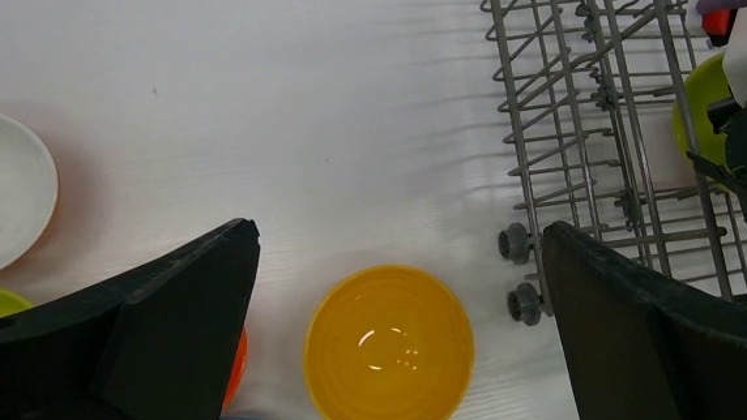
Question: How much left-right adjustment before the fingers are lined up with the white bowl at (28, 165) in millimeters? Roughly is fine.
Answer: left 277

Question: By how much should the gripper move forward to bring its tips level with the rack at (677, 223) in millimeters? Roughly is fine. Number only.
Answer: 184

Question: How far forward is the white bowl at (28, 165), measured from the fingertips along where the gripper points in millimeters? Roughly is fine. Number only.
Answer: 152

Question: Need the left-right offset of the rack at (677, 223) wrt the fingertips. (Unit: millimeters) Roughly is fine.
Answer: right 249

